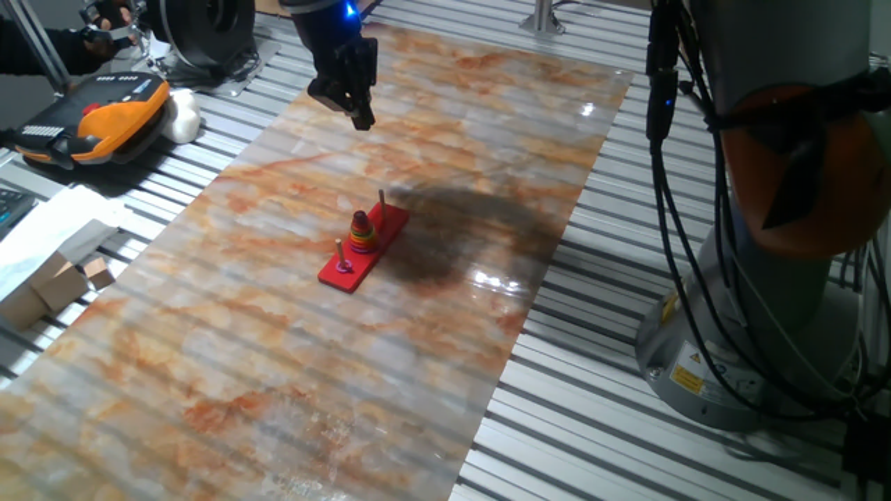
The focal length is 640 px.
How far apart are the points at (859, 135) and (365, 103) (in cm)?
55.5
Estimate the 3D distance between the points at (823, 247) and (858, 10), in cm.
17.3
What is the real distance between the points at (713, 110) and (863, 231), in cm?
14.6
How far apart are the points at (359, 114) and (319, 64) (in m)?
0.09
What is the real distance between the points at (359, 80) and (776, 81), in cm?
49.2
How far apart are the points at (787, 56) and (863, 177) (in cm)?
10.6
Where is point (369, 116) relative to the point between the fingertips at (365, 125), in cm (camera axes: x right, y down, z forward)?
0.6, -1.2, -0.4
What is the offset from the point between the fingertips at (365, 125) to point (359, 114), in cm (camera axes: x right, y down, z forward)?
-0.3, -0.9, -2.9
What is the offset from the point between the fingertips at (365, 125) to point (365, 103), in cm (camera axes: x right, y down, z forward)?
0.2, -2.6, -1.7
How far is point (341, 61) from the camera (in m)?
0.76
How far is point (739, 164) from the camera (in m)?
0.51
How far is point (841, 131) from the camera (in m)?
0.46
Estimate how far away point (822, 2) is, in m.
0.44
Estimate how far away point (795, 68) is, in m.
0.46
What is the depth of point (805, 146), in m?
0.47
